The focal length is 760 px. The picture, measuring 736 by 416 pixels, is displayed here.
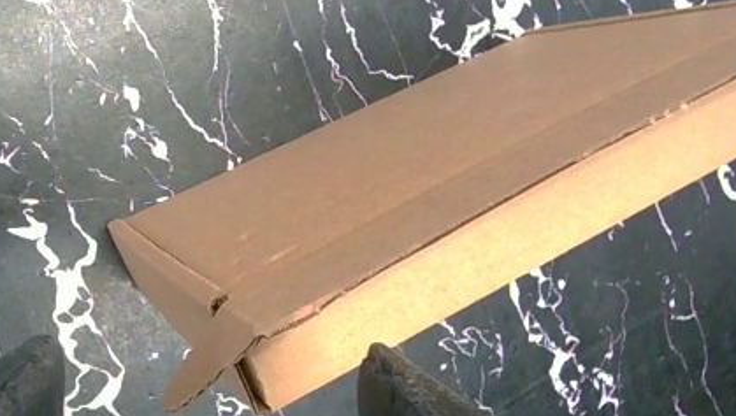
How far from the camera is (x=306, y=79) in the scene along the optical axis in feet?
1.01

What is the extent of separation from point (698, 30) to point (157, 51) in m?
0.18

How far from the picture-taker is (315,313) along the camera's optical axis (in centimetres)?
15.7

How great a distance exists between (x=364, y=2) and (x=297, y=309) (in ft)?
0.63

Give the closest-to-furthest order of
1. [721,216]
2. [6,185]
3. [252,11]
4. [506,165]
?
[506,165], [6,185], [252,11], [721,216]

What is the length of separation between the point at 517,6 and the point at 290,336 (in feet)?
0.76

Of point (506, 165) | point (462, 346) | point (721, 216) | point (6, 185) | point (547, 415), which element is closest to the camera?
point (506, 165)

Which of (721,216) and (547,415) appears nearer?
(547,415)

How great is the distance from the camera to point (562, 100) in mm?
237

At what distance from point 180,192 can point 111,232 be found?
0.105ft

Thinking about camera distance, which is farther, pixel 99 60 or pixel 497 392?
pixel 497 392

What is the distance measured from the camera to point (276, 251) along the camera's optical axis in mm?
190

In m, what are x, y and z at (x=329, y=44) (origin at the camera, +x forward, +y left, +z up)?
(0.311, 0.017, 0.065)

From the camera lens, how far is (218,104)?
29.2 centimetres

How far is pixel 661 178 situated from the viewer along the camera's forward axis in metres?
0.21

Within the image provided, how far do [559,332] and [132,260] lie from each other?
0.738ft

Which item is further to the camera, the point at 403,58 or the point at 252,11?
the point at 403,58

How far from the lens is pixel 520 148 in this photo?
0.21m

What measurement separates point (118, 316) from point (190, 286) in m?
0.11

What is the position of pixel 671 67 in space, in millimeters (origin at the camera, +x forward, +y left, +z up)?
(230, -81, 38)

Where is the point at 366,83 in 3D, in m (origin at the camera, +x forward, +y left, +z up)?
(0.322, 0.002, 0.051)

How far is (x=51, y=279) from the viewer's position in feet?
0.88

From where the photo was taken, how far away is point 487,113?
0.25 metres
